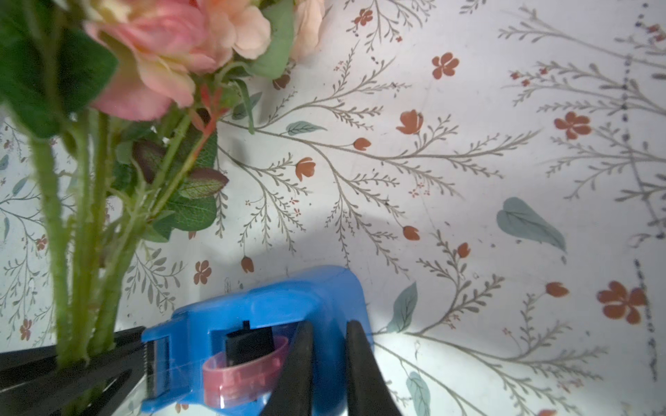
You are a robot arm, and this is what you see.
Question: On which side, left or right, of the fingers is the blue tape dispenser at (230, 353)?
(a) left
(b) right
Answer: (a)

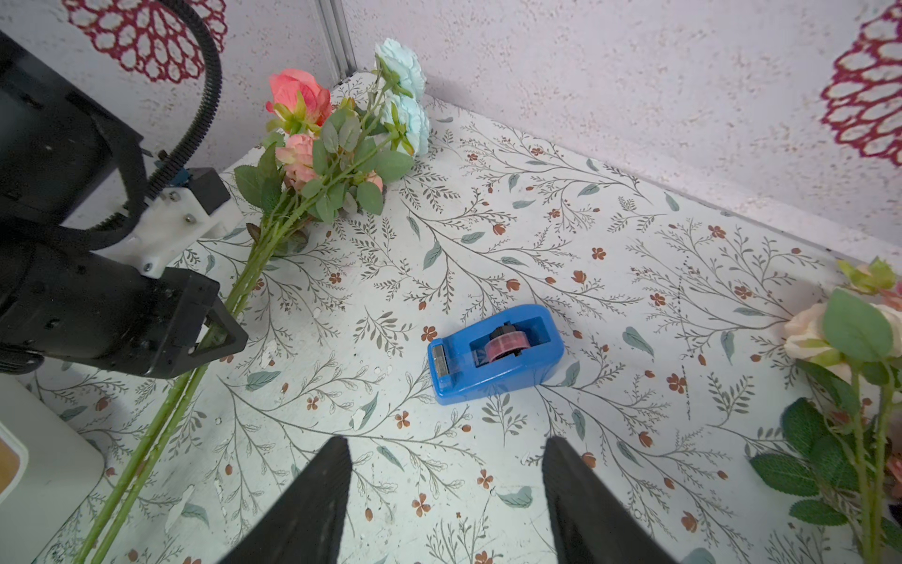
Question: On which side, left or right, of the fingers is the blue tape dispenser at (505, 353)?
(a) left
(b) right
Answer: (b)

